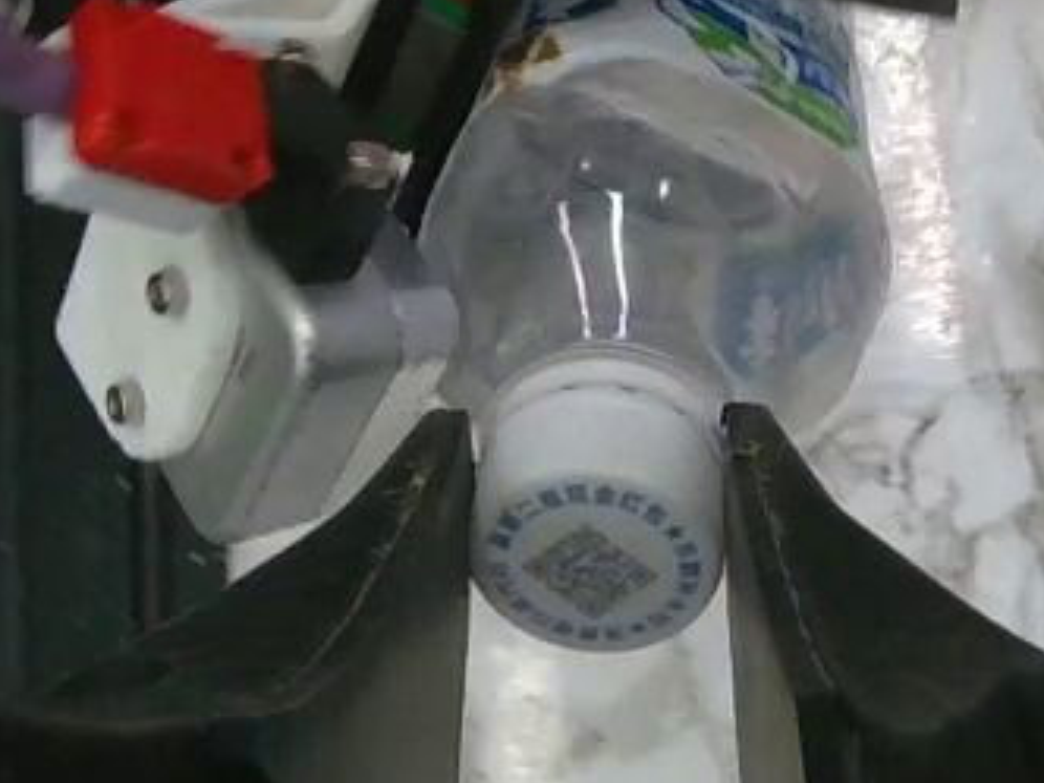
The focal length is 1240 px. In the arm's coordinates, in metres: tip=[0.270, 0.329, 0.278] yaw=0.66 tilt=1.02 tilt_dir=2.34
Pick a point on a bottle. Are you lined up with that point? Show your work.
Bottle: pixel (652, 234)
Spot straight below the gripper: (778, 441)
Offset right in the image ~ 0.005 m (measured in the arm's xy plane; from this camera angle, the point appears left of the landing spot)
Offset up in the image ~ 0.026 m
Image right, in the arm's axes = (cos(yaw), sin(yaw)) = (cos(0.66), sin(0.66)) = (0.790, 0.613)
Image up, in the arm's axes = (-sin(yaw), cos(yaw)) = (-0.613, 0.790)
Move = offset right * image right + offset up * image up = 0.005 * (0.790, 0.613) + 0.026 * (-0.613, 0.790) = (-0.012, 0.024) m
Target = tip + move = (0.270, 0.329) + (-0.012, 0.024) = (0.258, 0.353) m
Length of the move = sqrt((-0.012)**2 + 0.024**2) = 0.027 m
Lined up (within 0.02 m)? 0.027 >= 0.02, so no
